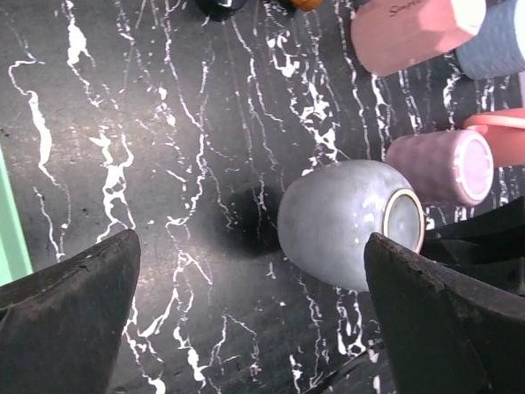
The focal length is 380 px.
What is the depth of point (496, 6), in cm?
50.2
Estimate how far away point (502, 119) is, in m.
0.497
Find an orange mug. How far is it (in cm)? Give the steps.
Pixel: (524, 132)
Edges: (513, 108), (520, 163)
Apparent span = √((520 − 513)² + (163 − 108)²) = 55 px
Real span ≈ 7.5 cm
Depth = focal length × real span ÷ apparent span = 380 × 7.5 ÷ 55 = 51.8 cm
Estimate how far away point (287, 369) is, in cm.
36.6
